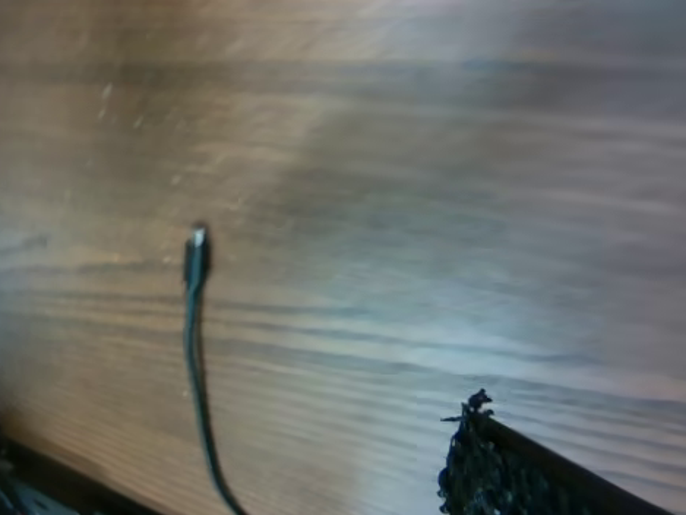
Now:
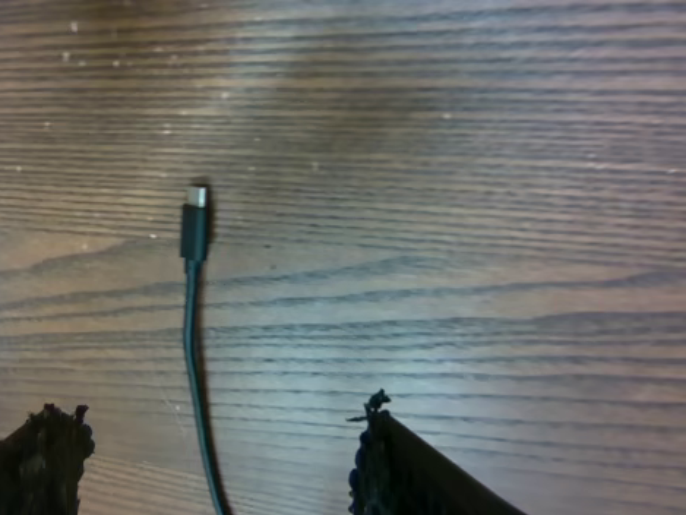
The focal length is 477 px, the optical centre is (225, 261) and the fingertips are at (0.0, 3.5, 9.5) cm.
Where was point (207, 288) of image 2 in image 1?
[205, 306]
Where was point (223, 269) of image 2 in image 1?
[218, 294]
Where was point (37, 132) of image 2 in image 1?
[79, 169]
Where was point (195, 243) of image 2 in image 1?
[192, 272]
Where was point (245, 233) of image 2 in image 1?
[237, 268]
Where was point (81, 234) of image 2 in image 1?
[113, 250]
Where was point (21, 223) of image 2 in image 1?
[69, 234]
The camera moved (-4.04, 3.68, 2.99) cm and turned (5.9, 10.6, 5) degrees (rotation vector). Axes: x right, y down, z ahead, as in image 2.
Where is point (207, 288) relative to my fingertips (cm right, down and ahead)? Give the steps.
Same point in image 1: (205, 306)
Lens distortion: small
With the camera's turn undone = (205, 306) rotated by (-5.9, -10.6, -5) degrees = (120, 364)
Disparity in x = 120 - 207 = -87 px
Pixels from centre = 120 - 225 = -105 px
Depth = (focal length * move right - pixels from centre * move ahead) / disparity = (477 * (-4.04) - (-105) * 2.99) / (-87) = (-1927.08 - (-313.95)) / (-87) = -1613.13 / (-87) = 18.5 cm
Right of the camera = (x - centre x) * depth / focal length = (207 - 225) * 18.5 / 477 = -0.7 cm
Down from the camera = (y - centre y) * depth / focal length = (288 - 261) * 18.5 / 477 = 1.0 cm
From the fingertips = (right, down, depth) - fingertips = (-0.7, 1.0, 18.5) - (0.0, 3.5, 9.5) = (-0.7, -2.5, 9.0) cm
Would the fingertips close on that exact spot? no
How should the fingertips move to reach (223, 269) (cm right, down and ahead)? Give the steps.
Same point in image 1: (218, 294)
Lens distortion: small
With the camera's turn undone = (218, 294) rotated by (-5.9, -10.6, -5) degrees = (133, 350)
Disparity in x = 133 - 223 = -90 px
Pixels from centre = 133 - 225 = -92 px
Depth = (focal length * move right - pixels from centre * move ahead) / disparity = (477 * (-4.04) - (-92) * 2.99) / (-90) = (-1927.08 - (-275.08)) / (-90) = -1652 / (-90) = 18.4 cm
Right of the camera = (x - centre x) * depth / focal length = (223 - 225) * 18.4 / 477 = -0.1 cm
Down from the camera = (y - centre y) * depth / focal length = (269 - 261) * 18.4 / 477 = 0.3 cm
From the fingertips = (right, down, depth) - fingertips = (-0.1, 0.3, 18.4) - (0.0, 3.5, 9.5) = (-0.1, -3.2, 8.9) cm
Would the fingertips close on that exact spot? no
